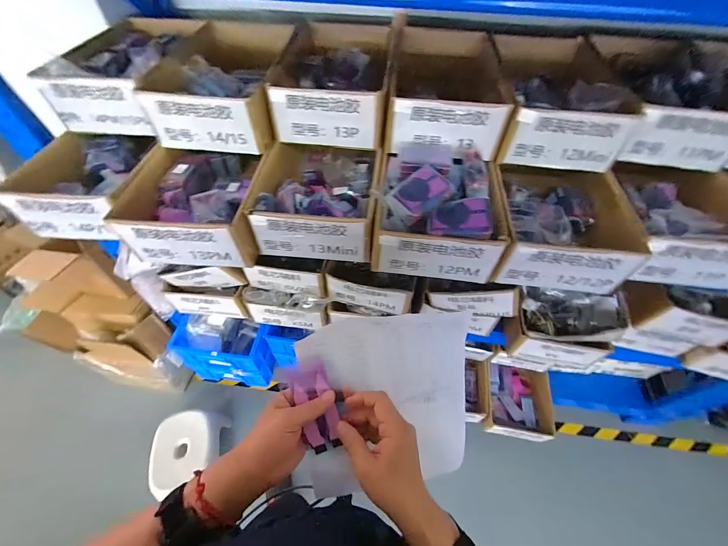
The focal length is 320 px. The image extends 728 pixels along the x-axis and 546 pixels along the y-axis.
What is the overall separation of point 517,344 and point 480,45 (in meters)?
0.768

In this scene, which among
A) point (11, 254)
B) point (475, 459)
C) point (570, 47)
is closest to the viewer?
point (570, 47)

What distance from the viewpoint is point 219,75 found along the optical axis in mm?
640

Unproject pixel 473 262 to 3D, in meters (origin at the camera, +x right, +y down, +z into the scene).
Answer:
(0.193, -0.018, 0.557)

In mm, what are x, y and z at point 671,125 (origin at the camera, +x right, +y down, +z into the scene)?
(564, -270, 581)

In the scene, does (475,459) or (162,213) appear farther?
(475,459)

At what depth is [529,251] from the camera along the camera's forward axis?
20.56 inches

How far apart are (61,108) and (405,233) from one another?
2.382 feet

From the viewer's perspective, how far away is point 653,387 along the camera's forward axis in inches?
51.51

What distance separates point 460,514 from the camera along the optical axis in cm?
158.0

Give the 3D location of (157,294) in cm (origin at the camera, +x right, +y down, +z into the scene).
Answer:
(-58.1, 6.0, 89.0)

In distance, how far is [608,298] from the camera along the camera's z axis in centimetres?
77.8

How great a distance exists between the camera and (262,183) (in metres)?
0.599

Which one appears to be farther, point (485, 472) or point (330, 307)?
point (485, 472)

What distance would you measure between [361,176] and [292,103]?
0.624 ft

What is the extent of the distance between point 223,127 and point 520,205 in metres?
0.595

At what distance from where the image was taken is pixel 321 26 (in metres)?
0.782

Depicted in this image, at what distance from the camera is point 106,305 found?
4.127ft

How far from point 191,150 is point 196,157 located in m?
0.017

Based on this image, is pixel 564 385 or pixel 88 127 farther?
pixel 564 385

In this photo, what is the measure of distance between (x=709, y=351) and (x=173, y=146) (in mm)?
1391

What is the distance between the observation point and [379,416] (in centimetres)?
33.7

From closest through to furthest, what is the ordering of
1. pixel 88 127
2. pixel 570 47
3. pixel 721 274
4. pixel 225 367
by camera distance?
1. pixel 721 274
2. pixel 88 127
3. pixel 570 47
4. pixel 225 367
